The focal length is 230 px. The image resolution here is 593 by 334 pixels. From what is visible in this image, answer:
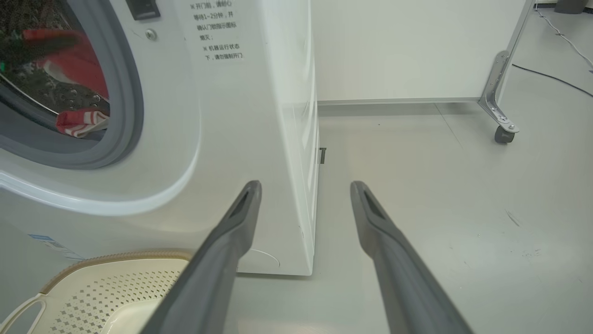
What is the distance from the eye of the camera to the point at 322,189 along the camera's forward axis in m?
0.58

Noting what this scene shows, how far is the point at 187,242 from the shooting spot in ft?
1.13

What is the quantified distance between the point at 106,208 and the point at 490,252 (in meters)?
0.66

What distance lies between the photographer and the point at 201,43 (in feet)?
0.49

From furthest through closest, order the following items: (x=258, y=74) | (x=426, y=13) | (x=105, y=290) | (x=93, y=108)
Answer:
(x=426, y=13) > (x=105, y=290) > (x=93, y=108) > (x=258, y=74)

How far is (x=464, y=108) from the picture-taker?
790 millimetres

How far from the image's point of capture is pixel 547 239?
421mm

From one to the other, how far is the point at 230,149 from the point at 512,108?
100.0cm

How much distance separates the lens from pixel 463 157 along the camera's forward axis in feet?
2.02

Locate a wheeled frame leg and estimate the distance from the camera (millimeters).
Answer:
[502, 129], 618 millimeters

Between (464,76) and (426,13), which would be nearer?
(426,13)

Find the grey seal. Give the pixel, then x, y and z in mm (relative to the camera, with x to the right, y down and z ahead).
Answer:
(132, 93), at (-144, -64, 198)

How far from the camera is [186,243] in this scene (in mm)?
347

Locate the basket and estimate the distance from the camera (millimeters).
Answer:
(106, 279), 365 millimeters

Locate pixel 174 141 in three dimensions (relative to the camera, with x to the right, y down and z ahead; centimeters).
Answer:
(-12.3, -2.5, 23.2)

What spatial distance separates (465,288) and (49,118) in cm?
70.2

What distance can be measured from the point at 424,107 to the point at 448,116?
0.09m

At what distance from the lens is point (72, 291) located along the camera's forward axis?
1.118 ft

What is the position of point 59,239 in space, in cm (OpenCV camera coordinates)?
(-43.0, 13.3, 39.4)

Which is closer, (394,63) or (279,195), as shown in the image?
(279,195)
